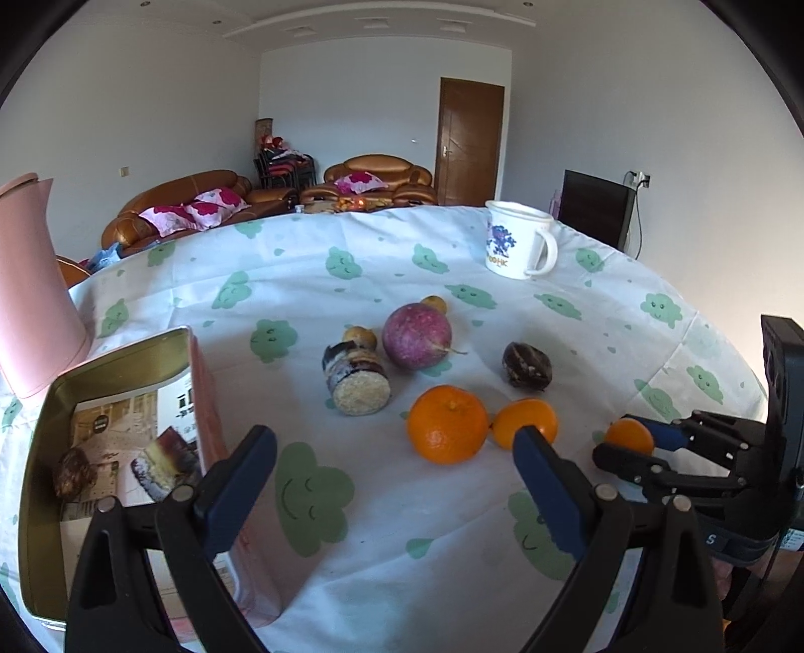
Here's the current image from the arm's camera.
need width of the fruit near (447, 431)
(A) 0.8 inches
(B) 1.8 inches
B
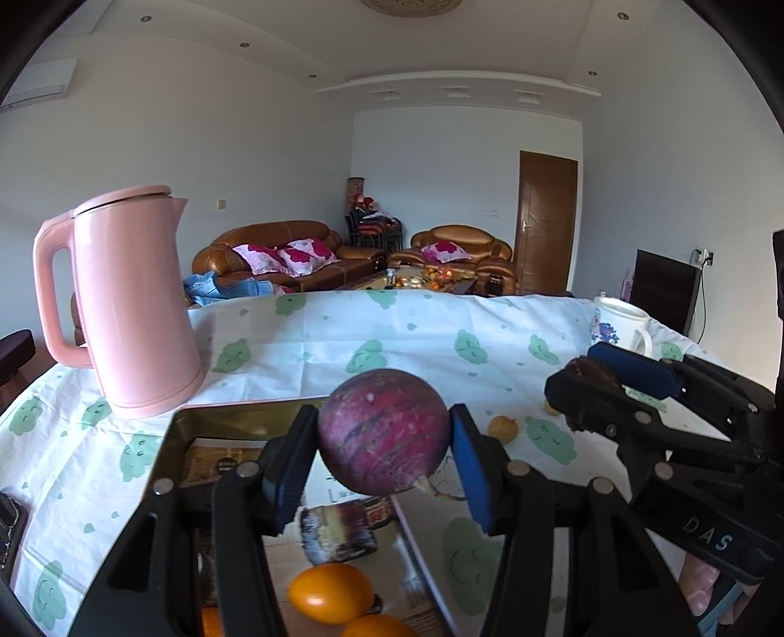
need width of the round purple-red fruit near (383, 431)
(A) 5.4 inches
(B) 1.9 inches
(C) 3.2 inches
B
